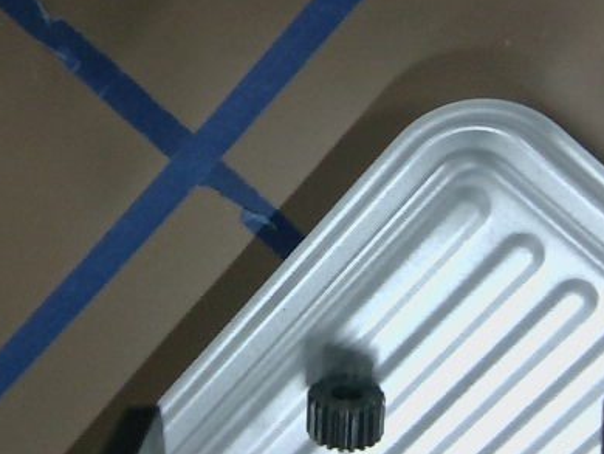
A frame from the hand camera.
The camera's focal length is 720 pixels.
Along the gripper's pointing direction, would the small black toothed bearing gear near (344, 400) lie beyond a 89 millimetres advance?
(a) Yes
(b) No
(b) No

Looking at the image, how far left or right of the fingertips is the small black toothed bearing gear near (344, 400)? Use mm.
7 millimetres left

